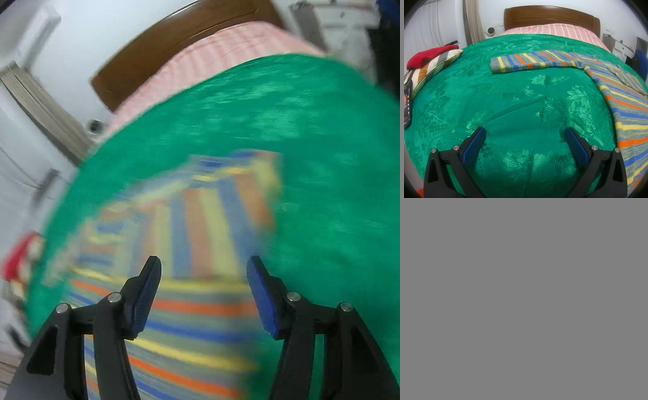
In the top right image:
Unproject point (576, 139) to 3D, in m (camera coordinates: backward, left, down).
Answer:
(-0.071, -0.047, 0.035)

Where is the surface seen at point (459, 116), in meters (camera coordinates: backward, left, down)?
(-0.104, 0.089, 0.021)

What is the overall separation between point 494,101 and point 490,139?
2.16 inches

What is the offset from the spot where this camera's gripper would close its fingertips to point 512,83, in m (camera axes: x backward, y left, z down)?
(-0.021, 0.021, -0.064)

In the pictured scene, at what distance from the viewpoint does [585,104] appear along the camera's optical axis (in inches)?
4.52

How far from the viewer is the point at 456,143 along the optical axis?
7.8 cm

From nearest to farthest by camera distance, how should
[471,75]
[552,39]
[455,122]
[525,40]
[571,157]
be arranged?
[571,157]
[455,122]
[471,75]
[525,40]
[552,39]

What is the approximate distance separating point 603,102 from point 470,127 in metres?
0.20

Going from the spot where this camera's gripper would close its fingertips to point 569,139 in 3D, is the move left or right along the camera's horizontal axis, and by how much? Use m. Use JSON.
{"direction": "right", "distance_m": 0.044}

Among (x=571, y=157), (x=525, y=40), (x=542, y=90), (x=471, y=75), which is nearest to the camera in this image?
(x=571, y=157)

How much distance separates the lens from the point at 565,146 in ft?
0.26

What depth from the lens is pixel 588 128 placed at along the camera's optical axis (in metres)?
0.09

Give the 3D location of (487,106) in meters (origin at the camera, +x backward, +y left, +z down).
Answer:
(-0.117, 0.049, 0.007)

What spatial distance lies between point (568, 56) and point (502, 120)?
0.892ft

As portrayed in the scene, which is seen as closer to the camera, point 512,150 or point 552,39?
point 512,150

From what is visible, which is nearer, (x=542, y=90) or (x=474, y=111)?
(x=474, y=111)

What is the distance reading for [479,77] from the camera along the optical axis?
0.17 meters

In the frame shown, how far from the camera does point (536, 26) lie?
1202mm

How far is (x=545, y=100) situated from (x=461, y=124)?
11.5cm

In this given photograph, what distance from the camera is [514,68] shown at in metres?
0.18

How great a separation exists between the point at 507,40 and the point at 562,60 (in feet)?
1.40

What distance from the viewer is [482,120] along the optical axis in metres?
0.10

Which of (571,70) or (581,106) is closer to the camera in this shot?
(581,106)

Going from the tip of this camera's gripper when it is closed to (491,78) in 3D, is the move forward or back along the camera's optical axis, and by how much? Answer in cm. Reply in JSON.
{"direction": "forward", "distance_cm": 3.5}

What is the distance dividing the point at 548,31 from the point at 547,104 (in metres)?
1.42

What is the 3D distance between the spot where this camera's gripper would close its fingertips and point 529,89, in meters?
0.05

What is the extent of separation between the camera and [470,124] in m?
0.10
